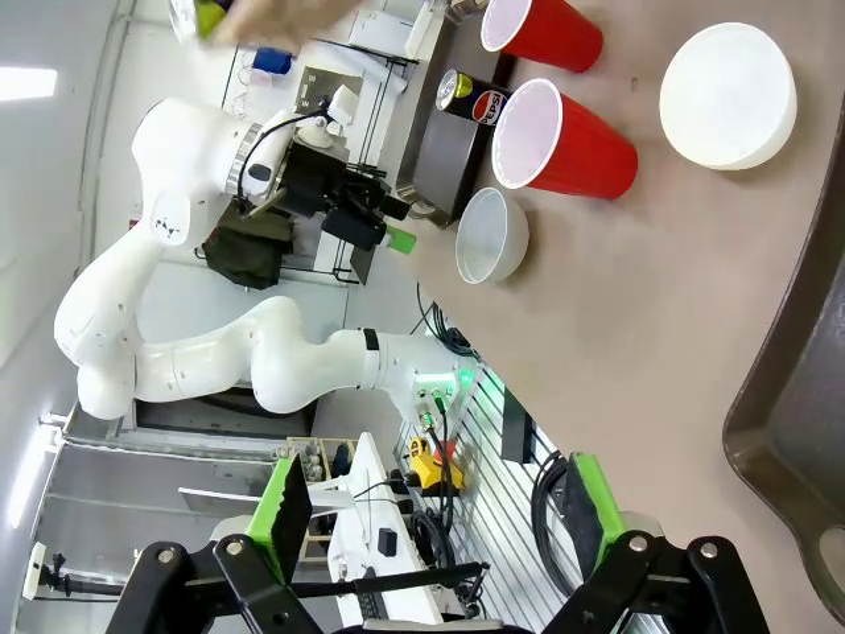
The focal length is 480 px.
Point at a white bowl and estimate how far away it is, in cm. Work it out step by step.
Position in the image: (489, 225)
Opposite edges: (492, 188), (492, 281)
Span in the image = 281 − 188 = 93 px
True span ≈ 11.0 cm
Depth = focal length × true span ÷ span in the image = 480 × 11.0 ÷ 93 = 56.8 cm
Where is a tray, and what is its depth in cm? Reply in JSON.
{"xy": [784, 425], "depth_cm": 24.2}
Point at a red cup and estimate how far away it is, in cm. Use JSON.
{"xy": [544, 32], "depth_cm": 39.4}
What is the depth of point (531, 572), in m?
0.660
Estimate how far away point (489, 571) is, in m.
0.761
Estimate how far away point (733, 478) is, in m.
0.274
